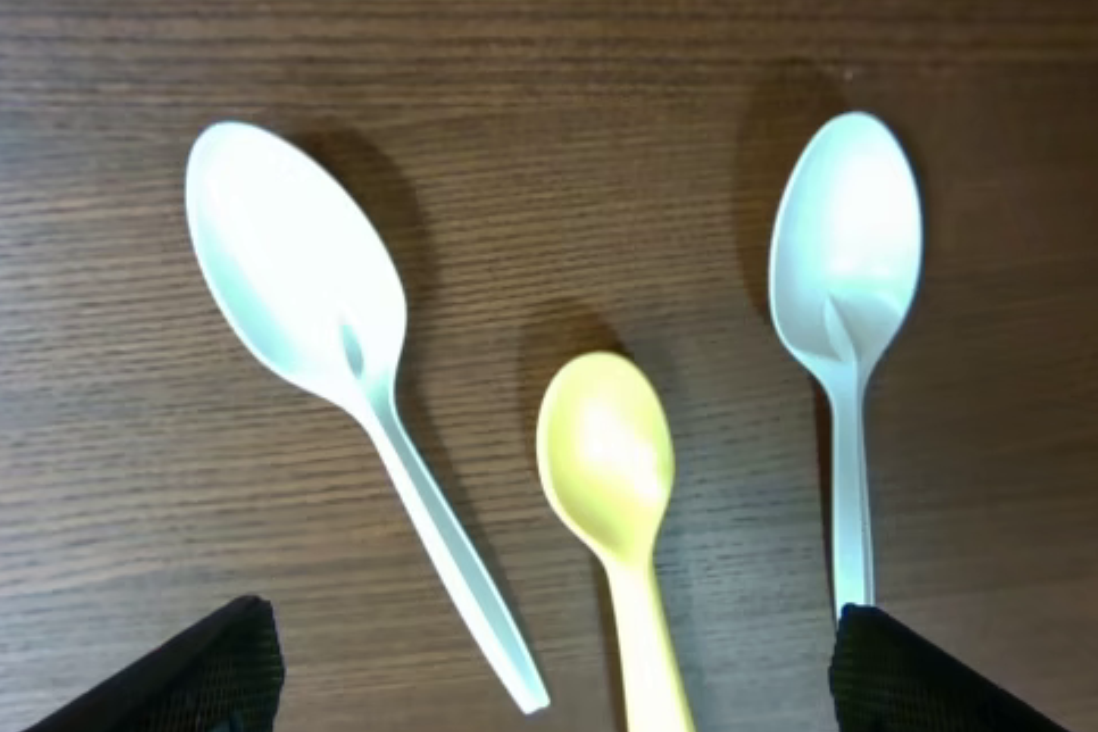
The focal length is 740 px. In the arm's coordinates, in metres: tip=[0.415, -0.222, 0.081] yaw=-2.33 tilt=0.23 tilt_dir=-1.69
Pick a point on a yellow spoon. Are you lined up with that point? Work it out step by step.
Yellow spoon: pixel (603, 442)
Spot straight below the gripper: (487, 405)
Gap right in the picture ≈ 0.026 m
Gap up in the picture ≈ -0.007 m
Picture right, in the arm's axes = (cos(yaw), sin(yaw)) = (cos(-2.33), sin(-2.33)) = (-0.688, -0.725)
Picture up, in the arm's axes = (-sin(yaw), cos(yaw)) = (0.725, -0.688)
Move = gap right · picture right + gap up · picture up = 0.026 · (-0.688, -0.725) + (-0.007) · (0.725, -0.688) = (-0.023, -0.014) m
New position = tip + move = (0.415, -0.222) + (-0.023, -0.014) = (0.392, -0.236) m
Distance to move = √((-0.023)² + (-0.014)²) = 0.027 m
Lined up (within 0.02 m)? 0.027 ≥ 0.02, so no
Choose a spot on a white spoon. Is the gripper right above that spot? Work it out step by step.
White spoon: pixel (301, 278)
Spot straight below the gripper: (487, 405)
Gap right in the picture ≈ -0.039 m
Gap up in the picture ≈ 0.034 m
Picture right, in the arm's axes = (cos(yaw), sin(yaw)) = (cos(-2.33), sin(-2.33)) = (-0.688, -0.725)
Picture up, in the arm's axes = (-sin(yaw), cos(yaw)) = (0.725, -0.688)
Move = gap right · picture right + gap up · picture up = -0.039 · (-0.688, -0.725) + 0.034 · (0.725, -0.688) = (0.051, 0.005) m
New position = tip + move = (0.415, -0.222) + (0.051, 0.005) = (0.466, -0.217) m
Distance to move = √(0.051² + 0.005²) = 0.051 m
Lined up (within 0.02 m)? 0.051 ≥ 0.02, so no
